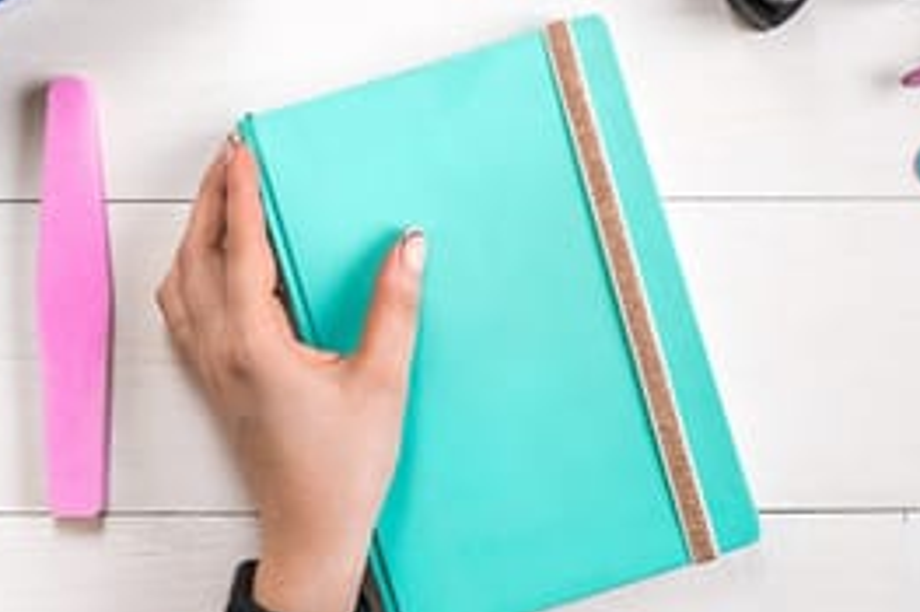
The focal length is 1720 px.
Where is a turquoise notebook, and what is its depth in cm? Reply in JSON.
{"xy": [515, 326], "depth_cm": 66.7}
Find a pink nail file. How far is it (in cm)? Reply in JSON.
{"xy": [75, 302], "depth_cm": 67.7}
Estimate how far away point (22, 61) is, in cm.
68.8
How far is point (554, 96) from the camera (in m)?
0.670
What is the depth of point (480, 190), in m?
0.667
